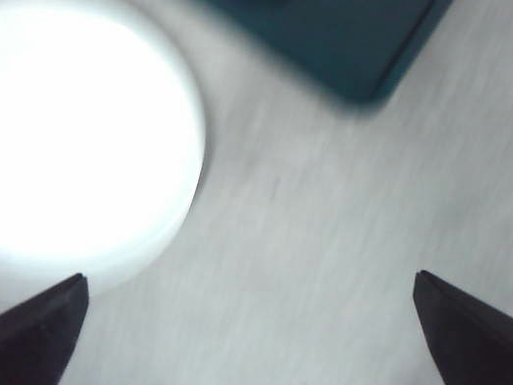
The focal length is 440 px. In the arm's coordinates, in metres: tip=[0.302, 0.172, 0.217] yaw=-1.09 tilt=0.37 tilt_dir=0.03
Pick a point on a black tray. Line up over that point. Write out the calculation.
Black tray: pixel (353, 28)
Spot straight below the gripper: (204, 211)
Offset right in the image ≈ 0.103 m
Offset up in the image ≈ 0.130 m
Image right, in the arm's axes = (cos(yaw), sin(yaw)) = (cos(-1.09), sin(-1.09)) = (0.462, -0.887)
Image up, in the arm's axes = (-sin(yaw), cos(yaw)) = (0.887, 0.462)
Move = offset right × image right + offset up × image up = 0.103 × (0.462, -0.887) + 0.130 × (0.887, 0.462) = (0.163, -0.031) m
Target = tip + move = (0.302, 0.172) + (0.163, -0.031) = (0.465, 0.141) m
Length of the move = √(0.163² + (-0.031)²) = 0.166 m
Lined up already (within 0.02 m)? 0.166 ≥ 0.02, so no
